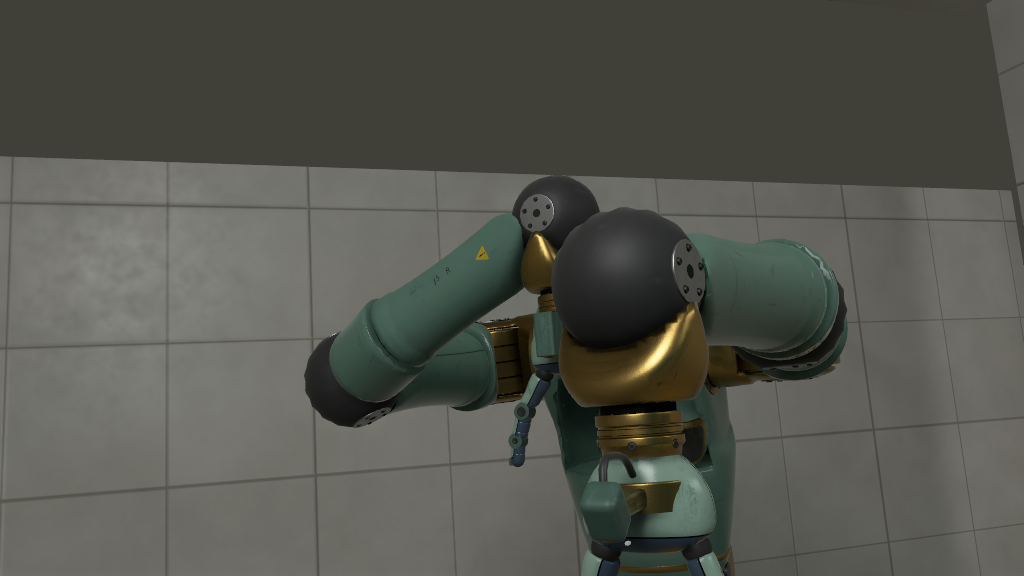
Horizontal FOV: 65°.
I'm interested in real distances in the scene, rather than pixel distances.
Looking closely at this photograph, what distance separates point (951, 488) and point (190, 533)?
78.65 inches

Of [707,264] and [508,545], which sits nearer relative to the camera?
[707,264]

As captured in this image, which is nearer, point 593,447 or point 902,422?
point 593,447

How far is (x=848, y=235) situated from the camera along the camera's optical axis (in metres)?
2.321

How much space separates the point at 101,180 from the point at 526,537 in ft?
4.036

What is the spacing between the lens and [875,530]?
218.0 centimetres

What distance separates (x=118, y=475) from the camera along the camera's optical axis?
1648mm

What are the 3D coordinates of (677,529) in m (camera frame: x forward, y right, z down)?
(0.325, 0.066, 0.097)

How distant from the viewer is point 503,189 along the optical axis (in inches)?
79.39

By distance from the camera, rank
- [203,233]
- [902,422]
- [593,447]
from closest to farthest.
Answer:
[593,447], [203,233], [902,422]

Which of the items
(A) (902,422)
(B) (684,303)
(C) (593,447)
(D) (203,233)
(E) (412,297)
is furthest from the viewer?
(A) (902,422)

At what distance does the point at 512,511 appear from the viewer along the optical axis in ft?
6.184

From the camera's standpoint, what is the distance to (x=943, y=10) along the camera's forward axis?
2.564 meters

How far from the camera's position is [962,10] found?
257.3 centimetres

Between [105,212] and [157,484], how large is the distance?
58.5 centimetres

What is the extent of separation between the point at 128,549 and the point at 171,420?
0.867 ft

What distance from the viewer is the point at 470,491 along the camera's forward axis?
6.112 feet

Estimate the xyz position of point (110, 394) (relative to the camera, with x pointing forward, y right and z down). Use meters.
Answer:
(1.669, -0.828, 0.220)

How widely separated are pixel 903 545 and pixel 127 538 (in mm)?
1934

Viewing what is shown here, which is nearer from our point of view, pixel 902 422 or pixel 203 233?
pixel 203 233

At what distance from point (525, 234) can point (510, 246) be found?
0.57 inches

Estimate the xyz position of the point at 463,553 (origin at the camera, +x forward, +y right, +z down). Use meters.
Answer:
(1.834, -0.110, 0.601)

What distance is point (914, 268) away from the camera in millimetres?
2375
